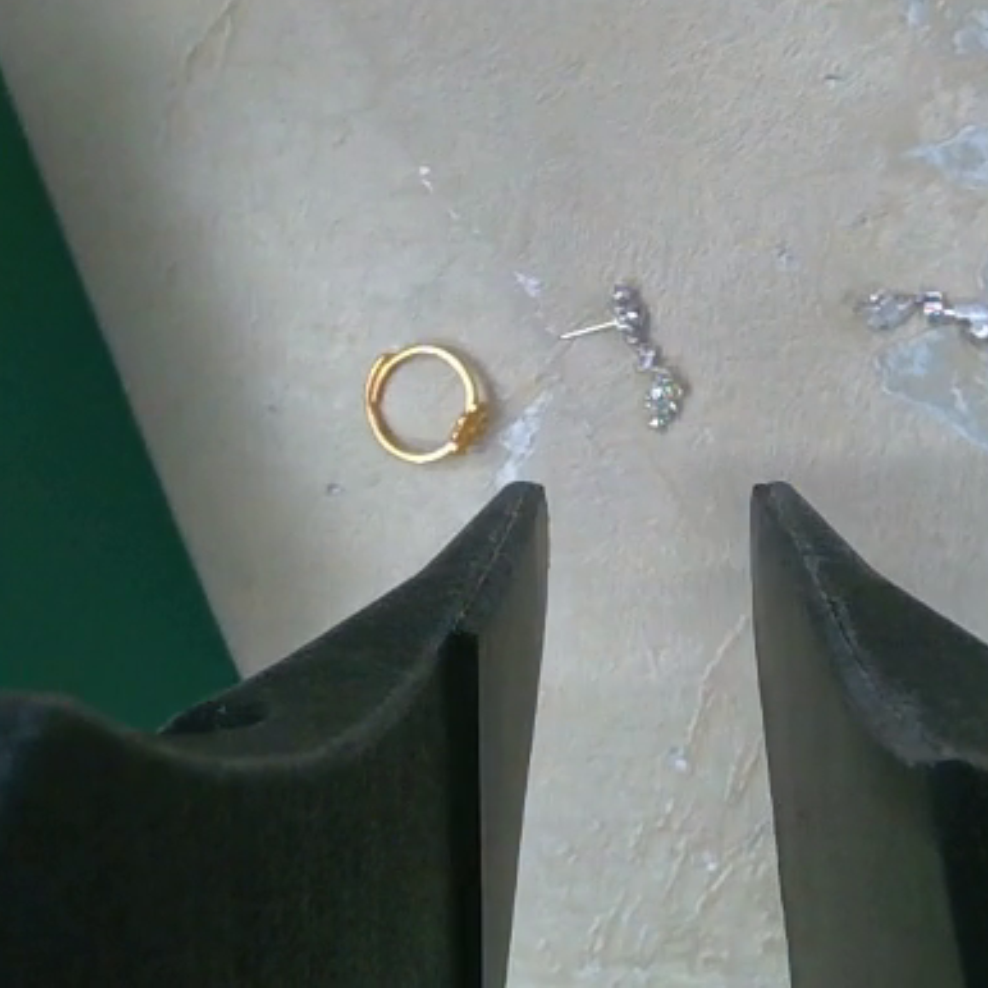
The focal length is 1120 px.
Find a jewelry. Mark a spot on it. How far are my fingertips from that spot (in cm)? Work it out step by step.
Where the fingertips would meet: at (645, 505), depth ≈ 15.0 cm
Jewelry: at (467, 431), depth ≈ 19.8 cm
Ahead = object depth − fingertip depth = 19.8 − 15.0 = 4.8 cm
Right of the fingertips ≈ -3.2 cm
Down from the fingertips ≈ -0.8 cm
Straight-line distance = √(ahead² + right² + down²) = √(4.8² + (-3.2)² + (-0.8)²) = 5.8 cm
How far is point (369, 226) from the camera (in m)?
0.203
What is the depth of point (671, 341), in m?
0.198
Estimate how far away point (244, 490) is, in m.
0.207
